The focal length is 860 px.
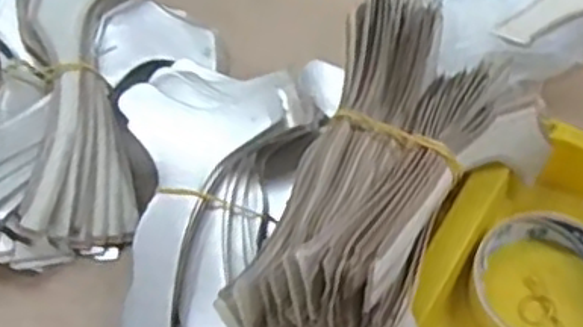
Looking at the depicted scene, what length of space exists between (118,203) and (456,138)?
0.661 ft

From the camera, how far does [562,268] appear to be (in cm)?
49.8

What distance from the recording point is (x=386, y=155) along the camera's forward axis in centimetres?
45.7

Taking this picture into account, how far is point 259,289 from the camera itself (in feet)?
1.365

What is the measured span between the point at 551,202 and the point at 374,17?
16.0 cm

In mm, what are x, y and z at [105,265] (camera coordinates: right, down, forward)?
(-107, 59, 504)

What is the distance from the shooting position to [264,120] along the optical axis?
0.480 metres

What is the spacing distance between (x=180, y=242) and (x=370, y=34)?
151 mm

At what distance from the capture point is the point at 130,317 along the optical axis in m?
0.456

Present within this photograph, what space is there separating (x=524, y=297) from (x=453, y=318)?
0.141 feet

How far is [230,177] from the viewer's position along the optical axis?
1.588ft

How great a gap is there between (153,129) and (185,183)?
0.041 meters

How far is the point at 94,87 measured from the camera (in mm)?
523

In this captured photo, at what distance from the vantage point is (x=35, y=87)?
0.529 meters

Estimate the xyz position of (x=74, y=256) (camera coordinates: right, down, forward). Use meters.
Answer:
(-0.125, 0.054, 0.503)

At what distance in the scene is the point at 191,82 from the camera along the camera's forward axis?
51.9 centimetres

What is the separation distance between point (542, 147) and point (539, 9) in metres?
0.112

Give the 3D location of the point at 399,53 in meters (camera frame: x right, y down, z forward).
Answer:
(0.060, -0.061, 0.476)
